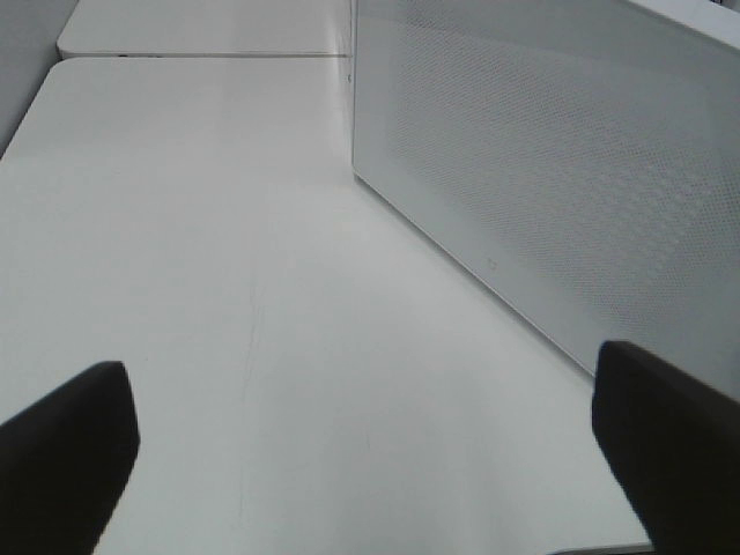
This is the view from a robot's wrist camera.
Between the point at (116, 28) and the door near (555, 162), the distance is 25.4 inches.
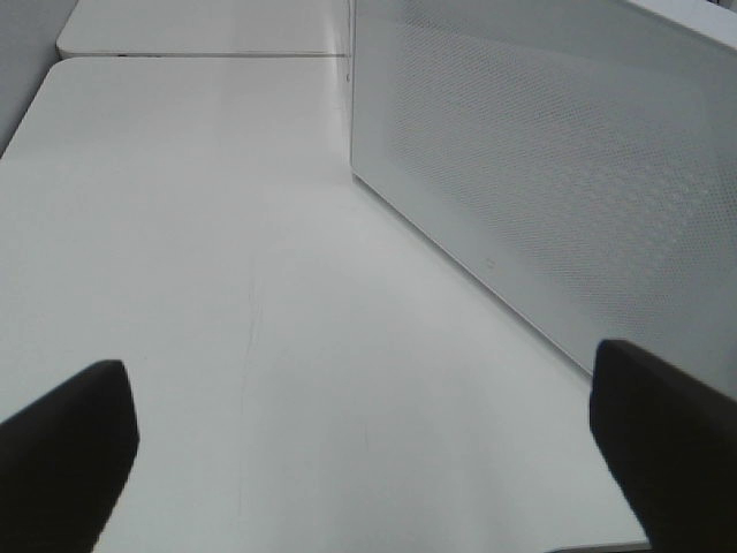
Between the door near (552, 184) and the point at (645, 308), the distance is 3.6 inches.
